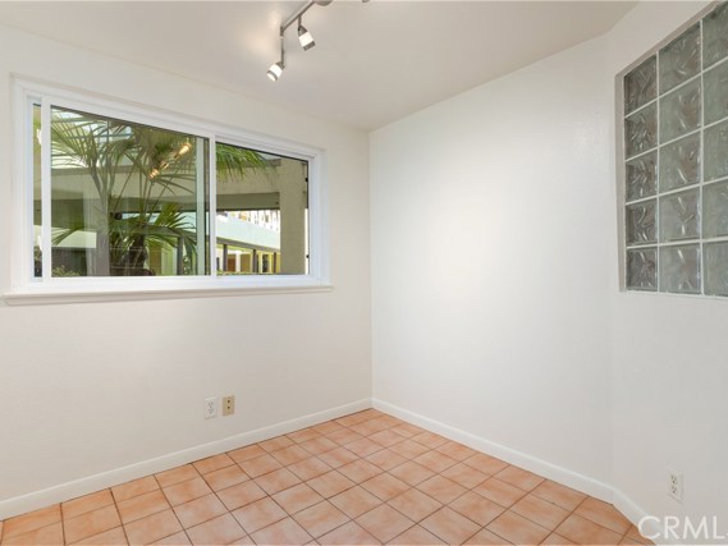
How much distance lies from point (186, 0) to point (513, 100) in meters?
1.82

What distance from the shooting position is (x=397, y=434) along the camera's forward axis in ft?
9.43

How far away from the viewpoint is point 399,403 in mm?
3178

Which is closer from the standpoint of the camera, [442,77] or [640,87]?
[640,87]

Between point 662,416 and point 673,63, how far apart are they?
4.80ft

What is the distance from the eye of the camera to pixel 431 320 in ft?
9.57

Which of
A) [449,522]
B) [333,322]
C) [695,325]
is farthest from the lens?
[333,322]

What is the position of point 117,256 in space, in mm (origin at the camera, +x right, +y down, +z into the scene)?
(-1437, -97, 2267)

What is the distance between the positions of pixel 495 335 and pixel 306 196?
5.79ft

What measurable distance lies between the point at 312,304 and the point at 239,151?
123cm

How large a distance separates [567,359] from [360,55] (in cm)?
200

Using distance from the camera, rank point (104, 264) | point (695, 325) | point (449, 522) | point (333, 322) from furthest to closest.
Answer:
point (333, 322), point (104, 264), point (449, 522), point (695, 325)

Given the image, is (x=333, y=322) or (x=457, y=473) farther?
(x=333, y=322)

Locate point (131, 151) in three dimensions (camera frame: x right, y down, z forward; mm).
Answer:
(-1389, -724, 2325)

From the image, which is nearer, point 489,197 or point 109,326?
point 109,326

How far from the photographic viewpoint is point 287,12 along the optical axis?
1.81 m

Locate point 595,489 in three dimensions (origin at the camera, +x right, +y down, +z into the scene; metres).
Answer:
(1.16, 1.09, 2.07)

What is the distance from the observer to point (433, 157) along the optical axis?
9.51 ft

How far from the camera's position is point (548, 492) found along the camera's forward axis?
83.5 inches

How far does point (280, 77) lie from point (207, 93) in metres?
0.49

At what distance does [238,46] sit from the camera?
2.07 m

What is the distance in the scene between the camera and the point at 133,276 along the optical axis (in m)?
2.31

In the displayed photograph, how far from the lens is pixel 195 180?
257 cm
